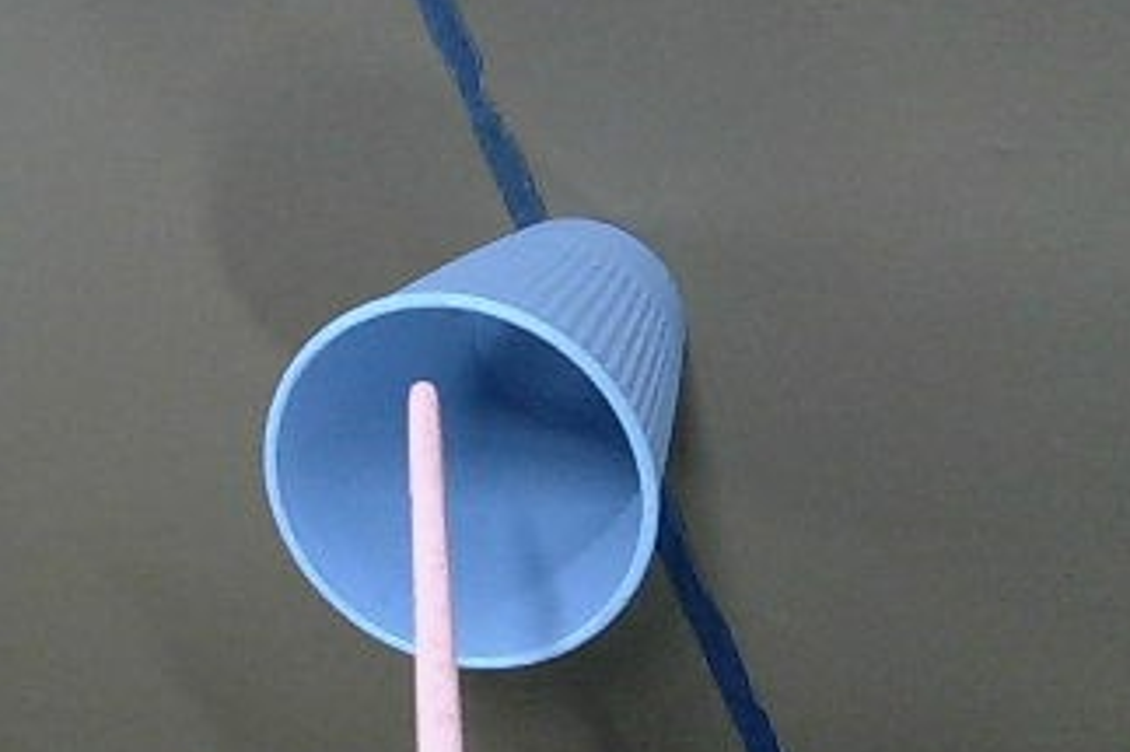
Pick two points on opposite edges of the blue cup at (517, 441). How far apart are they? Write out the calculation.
Real span: about 8.1 cm
Opposite edges: (273, 407), (664, 463)
Span in pixels = sqrt((664 - 273)^2 + (463 - 407)^2) = 395 px
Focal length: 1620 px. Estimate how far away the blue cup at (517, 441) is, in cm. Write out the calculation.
Distance from the camera = focal length * real span / span in pixels = 1620 * 8.1 / 395 = 33.2 cm
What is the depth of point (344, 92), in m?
0.411
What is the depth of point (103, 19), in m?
0.428
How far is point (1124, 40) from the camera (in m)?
0.341
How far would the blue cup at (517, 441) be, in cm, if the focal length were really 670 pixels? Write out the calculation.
Distance from the camera = focal length * real span / span in pixels = 670 * 8.1 / 395 = 13.7 cm
